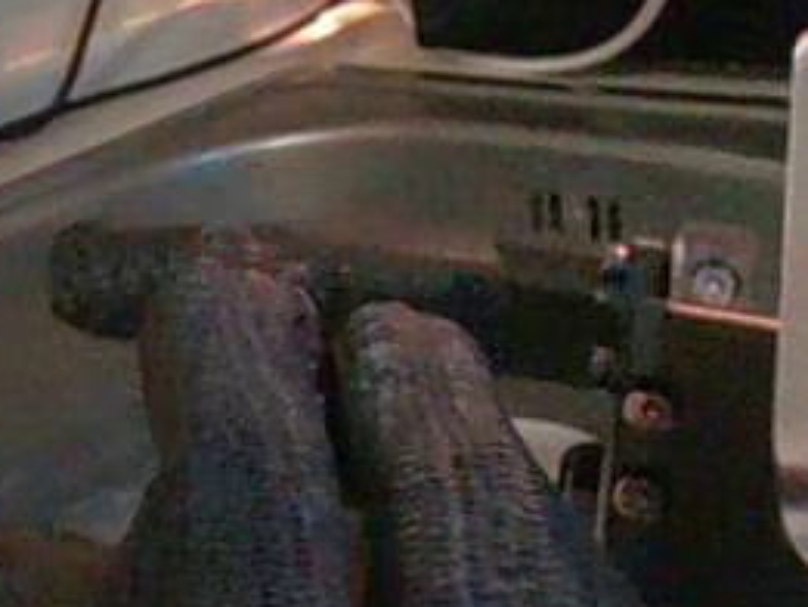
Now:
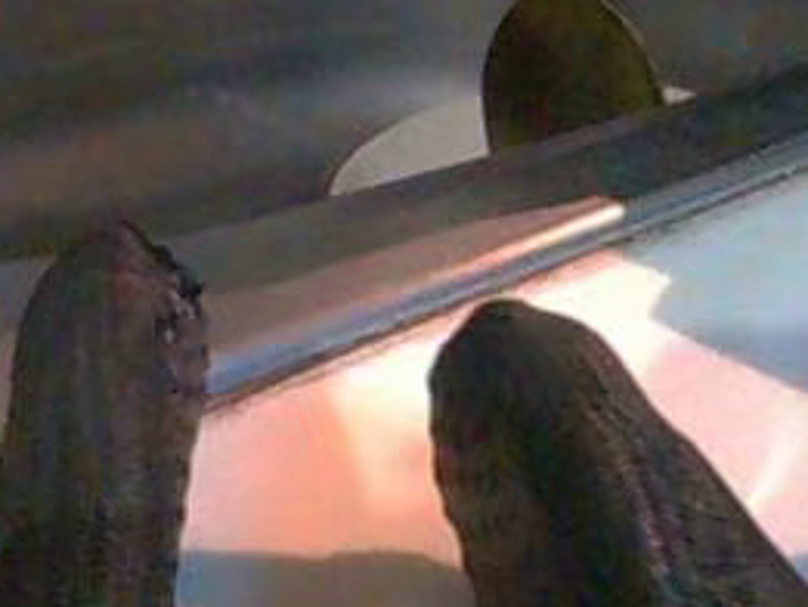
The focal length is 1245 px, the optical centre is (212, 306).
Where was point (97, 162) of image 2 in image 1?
hidden
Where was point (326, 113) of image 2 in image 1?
hidden
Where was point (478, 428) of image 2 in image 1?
on the gripper
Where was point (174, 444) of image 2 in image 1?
on the gripper
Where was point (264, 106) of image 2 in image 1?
hidden
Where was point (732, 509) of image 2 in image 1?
on the gripper
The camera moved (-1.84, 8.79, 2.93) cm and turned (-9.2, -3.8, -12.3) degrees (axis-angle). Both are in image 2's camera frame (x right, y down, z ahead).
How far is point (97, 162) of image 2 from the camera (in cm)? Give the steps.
Match in image 1: hidden, so can't triangulate
Estimated depth ≈ 55.7 cm
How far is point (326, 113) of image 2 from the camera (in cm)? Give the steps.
Match in image 1: hidden, so can't triangulate
Estimated depth ≈ 59.7 cm
